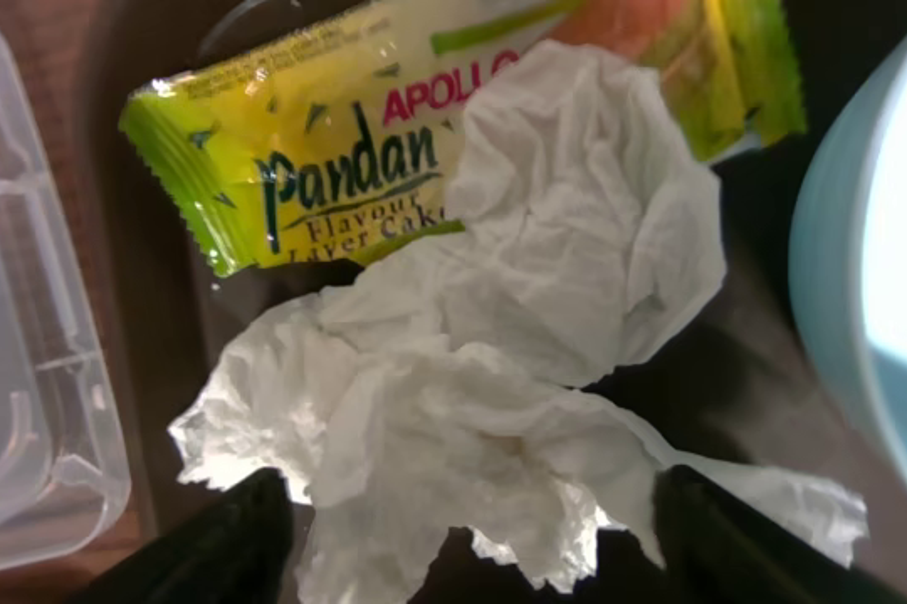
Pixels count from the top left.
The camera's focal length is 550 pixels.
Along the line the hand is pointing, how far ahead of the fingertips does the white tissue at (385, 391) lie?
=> Close to 1.3 cm.
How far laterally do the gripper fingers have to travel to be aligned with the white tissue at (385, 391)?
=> Estimate: 1.5 cm to the left.
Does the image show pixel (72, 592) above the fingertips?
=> No.
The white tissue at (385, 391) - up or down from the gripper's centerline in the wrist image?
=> Shift up.
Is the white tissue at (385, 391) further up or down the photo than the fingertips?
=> In the photo, the white tissue at (385, 391) appears further up.
